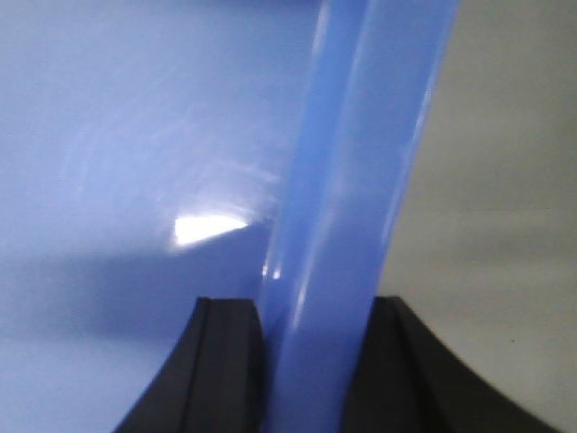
Q: How long would a straight line from the spot at (255, 322) to the spot at (202, 87) be (meters)?
A: I get 0.067 m.
Q: Please report the distance between the lens and the spot at (255, 322). Measure in meters.
A: Estimated at 0.099 m.
Q: What's the depth to the spot at (285, 24) (meters)?
A: Somewhere near 0.131 m.
